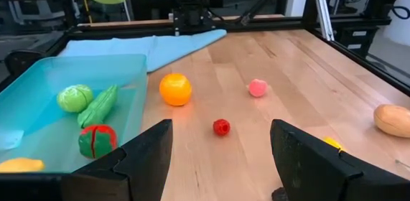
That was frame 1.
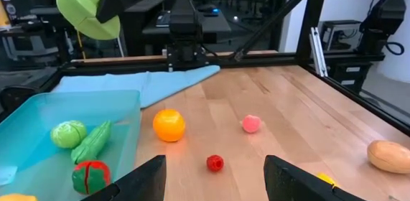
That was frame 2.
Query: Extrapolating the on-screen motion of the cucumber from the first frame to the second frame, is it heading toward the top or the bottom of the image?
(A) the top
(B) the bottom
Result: (B)
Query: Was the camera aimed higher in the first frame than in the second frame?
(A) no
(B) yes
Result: (A)
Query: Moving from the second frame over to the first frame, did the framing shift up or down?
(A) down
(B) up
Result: (A)
